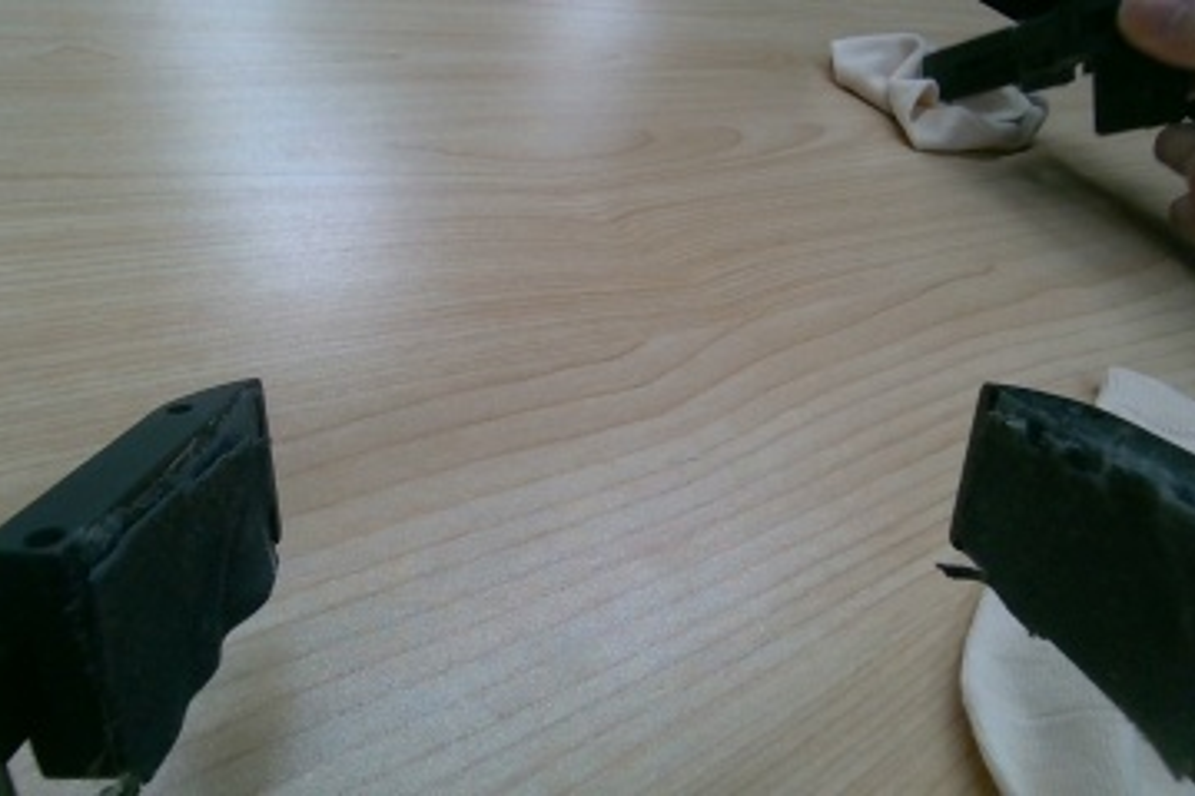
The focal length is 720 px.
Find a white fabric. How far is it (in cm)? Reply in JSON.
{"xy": [994, 121], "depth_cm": 31.8}
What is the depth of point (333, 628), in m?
0.11
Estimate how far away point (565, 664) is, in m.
0.12
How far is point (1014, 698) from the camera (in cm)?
13.2
